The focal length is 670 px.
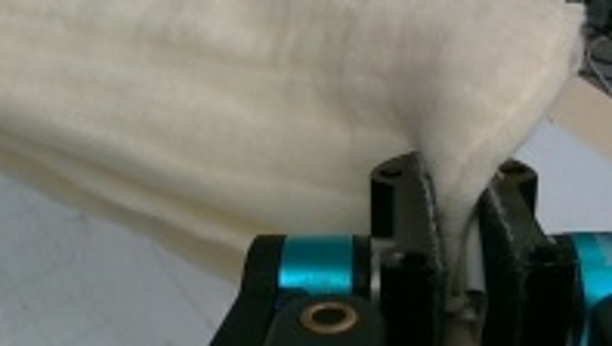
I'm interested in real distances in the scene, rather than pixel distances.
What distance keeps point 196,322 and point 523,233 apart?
9.04 inches

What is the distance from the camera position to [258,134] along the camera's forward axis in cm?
13.9

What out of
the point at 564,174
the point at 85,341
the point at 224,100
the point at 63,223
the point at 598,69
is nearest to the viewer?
the point at 224,100

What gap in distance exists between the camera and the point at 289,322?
0.068 metres

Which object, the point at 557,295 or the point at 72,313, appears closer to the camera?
the point at 557,295

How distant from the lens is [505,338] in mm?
79

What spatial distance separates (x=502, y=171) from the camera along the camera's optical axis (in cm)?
10.4

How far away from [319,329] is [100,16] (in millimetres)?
112

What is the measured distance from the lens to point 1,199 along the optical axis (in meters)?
0.338

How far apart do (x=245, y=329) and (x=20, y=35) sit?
0.110 m

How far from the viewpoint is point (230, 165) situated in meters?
0.141

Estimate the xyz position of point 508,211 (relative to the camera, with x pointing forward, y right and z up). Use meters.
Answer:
(0.088, 0.027, -0.005)

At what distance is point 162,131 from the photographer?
0.144 meters

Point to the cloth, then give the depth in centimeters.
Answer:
[125,32], 15.2 centimeters

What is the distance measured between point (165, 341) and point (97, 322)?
0.030 meters

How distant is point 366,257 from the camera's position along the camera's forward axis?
0.084 metres

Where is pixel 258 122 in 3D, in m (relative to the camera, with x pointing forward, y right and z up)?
(0.139, -0.009, 0.010)

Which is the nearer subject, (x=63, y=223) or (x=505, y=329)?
(x=505, y=329)
